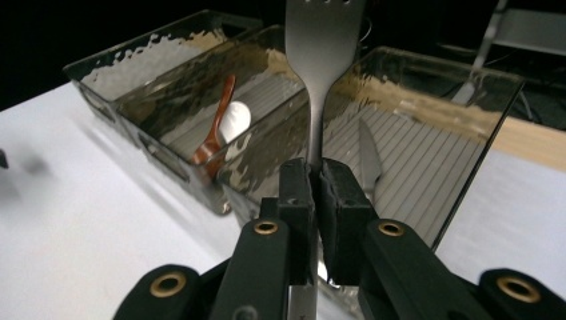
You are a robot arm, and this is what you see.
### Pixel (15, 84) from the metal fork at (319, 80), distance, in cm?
roughly 69.0 cm

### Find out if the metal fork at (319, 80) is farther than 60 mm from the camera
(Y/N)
Y

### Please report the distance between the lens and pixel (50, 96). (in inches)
Pixel (50, 96) sits about 20.7 in away.

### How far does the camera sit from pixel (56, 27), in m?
Looks like 0.561 m.

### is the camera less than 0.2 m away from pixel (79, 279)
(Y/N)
N

